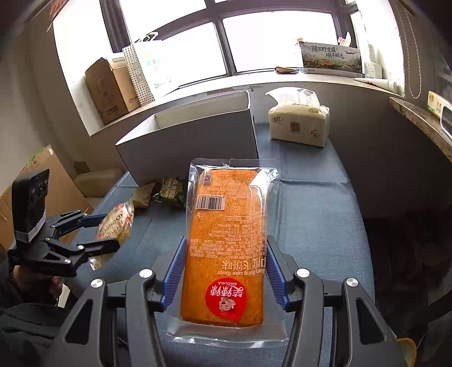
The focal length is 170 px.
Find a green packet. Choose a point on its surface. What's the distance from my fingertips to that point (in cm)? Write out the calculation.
Where the fingertips would meet: pixel (224, 243), depth ≈ 12.9 cm
Green packet: pixel (171, 192), depth ≈ 29.0 cm
Ahead = object depth − fingertip depth = 29.0 − 12.9 = 16.1 cm
Right of the fingertips ≈ -8.8 cm
Down from the fingertips ≈ -4.1 cm
Straight-line distance = √(ahead² + right² + down²) = √(16.1² + (-8.8)² + (-4.1)²) = 18.8 cm
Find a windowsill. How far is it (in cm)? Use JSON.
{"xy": [223, 87], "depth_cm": 48.7}
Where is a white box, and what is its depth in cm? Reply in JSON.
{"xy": [214, 126], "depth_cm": 27.5}
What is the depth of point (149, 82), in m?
0.747
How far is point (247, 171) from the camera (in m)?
0.146
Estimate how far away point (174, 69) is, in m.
0.933
